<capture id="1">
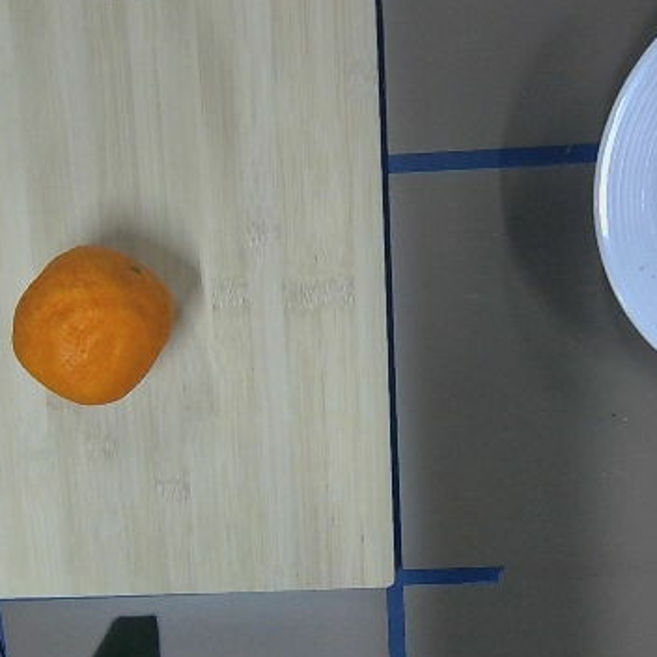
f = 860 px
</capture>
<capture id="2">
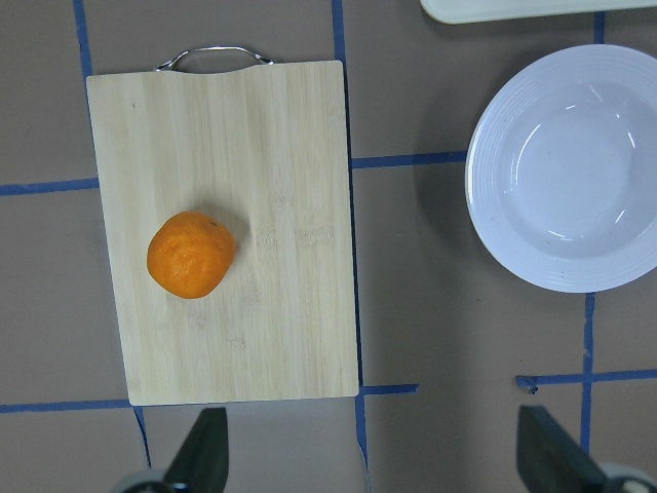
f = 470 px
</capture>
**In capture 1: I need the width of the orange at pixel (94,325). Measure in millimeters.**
71 mm.

